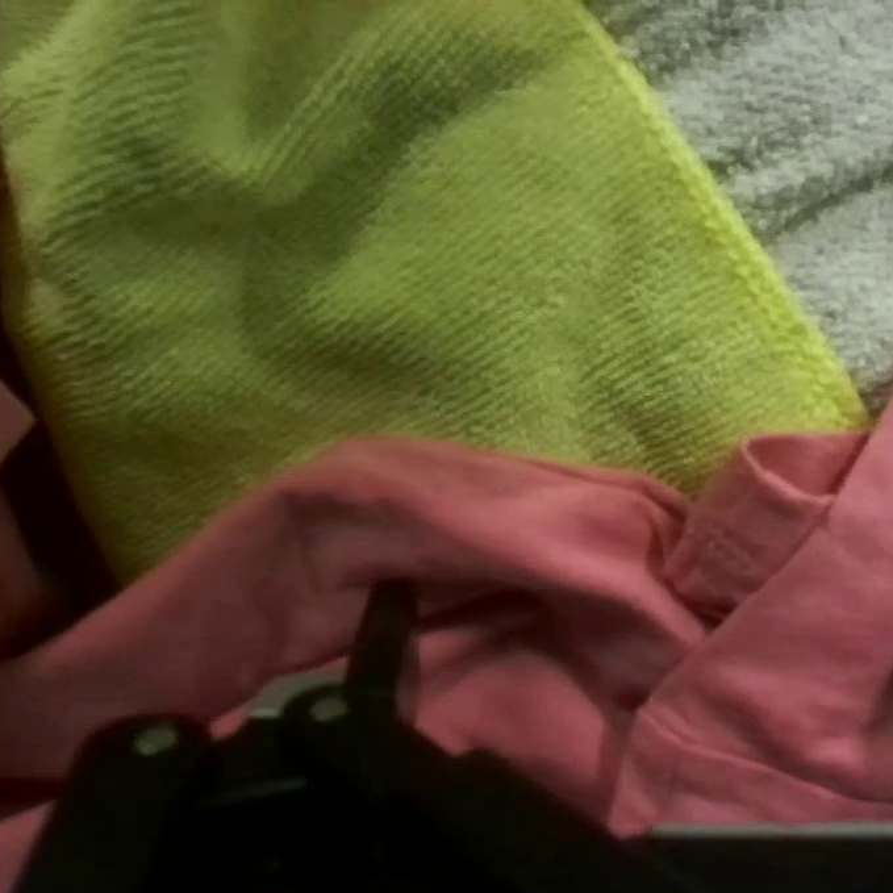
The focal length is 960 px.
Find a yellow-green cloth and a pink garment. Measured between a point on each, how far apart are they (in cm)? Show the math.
Yellow-green cloth: at (374, 225), depth ≈ 15.0 cm
Pink garment: at (679, 642), depth ≈ 15.3 cm
Gap in the image plane ≈ 8.1 cm
Depth gap = 15.3 - 15.0 = 0.3 cm
Straight-line distance = sqrt(gap in the image plane^2 + depth gap^2) = sqrt(8.1^2 + 0.3^2) = 8.1 cm
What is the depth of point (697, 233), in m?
0.15
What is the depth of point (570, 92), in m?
0.14
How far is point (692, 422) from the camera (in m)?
0.16
